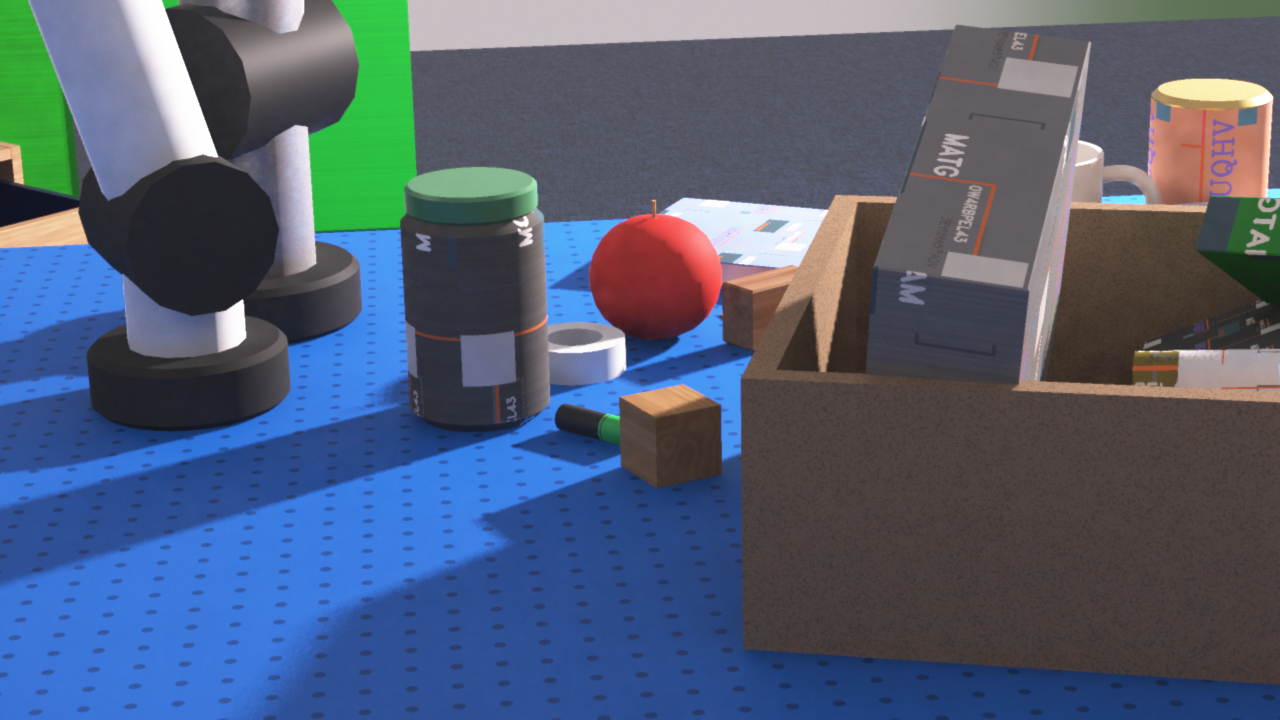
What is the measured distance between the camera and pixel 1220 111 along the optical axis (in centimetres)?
152.7

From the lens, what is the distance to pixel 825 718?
0.99 metres

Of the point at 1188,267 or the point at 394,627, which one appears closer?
the point at 394,627

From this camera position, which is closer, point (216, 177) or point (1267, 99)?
point (216, 177)

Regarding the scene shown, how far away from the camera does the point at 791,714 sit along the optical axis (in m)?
0.99

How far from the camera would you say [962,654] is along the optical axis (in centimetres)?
102.9

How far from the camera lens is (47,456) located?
129.6 centimetres

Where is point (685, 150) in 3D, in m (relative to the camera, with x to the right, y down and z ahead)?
(0.087, -0.399, 4.755)

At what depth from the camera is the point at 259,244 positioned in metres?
1.32

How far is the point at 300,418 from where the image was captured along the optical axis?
1.34 metres

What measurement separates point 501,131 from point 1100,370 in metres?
3.73

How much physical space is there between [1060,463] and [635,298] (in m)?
0.47

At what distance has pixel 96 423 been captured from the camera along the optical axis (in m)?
1.34

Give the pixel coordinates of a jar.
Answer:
(475,299)

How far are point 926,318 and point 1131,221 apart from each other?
298mm

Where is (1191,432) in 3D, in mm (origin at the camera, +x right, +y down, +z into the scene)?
(216, 28, 980)

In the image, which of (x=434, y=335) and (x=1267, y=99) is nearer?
(x=434, y=335)

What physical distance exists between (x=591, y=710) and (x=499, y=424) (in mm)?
334
